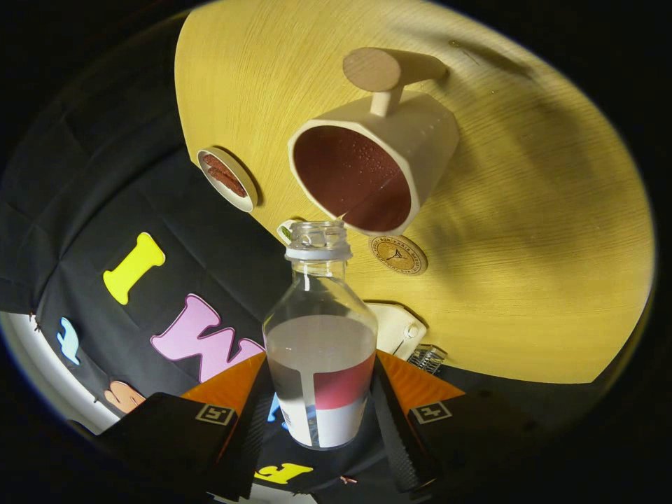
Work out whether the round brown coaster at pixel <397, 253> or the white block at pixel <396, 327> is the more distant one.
the white block

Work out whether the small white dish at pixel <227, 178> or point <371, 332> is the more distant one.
the small white dish at pixel <227, 178>

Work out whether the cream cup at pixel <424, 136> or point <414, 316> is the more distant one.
point <414, 316>

